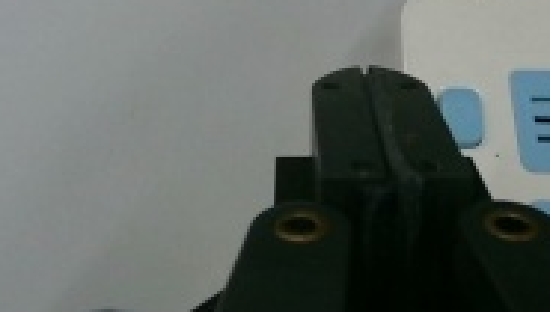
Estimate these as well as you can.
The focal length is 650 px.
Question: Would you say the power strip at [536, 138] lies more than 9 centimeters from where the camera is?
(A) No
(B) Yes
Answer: (B)

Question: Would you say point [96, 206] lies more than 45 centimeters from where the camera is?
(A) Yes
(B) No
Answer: (B)

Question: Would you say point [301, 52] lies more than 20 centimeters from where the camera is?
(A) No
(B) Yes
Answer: (B)

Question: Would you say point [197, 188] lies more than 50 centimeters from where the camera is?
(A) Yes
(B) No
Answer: (B)

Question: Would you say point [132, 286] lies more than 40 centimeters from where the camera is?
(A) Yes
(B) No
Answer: (B)

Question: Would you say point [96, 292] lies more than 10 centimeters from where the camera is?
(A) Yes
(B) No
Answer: (A)

